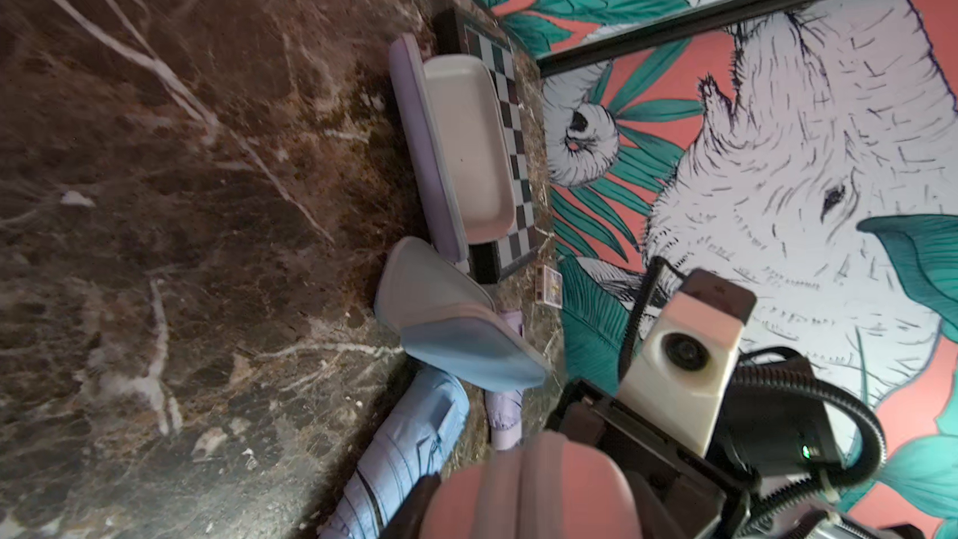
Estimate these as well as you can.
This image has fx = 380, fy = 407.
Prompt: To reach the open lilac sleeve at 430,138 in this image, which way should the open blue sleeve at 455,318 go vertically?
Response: up

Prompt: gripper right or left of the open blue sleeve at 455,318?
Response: right

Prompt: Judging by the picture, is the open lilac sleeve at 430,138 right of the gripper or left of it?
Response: left

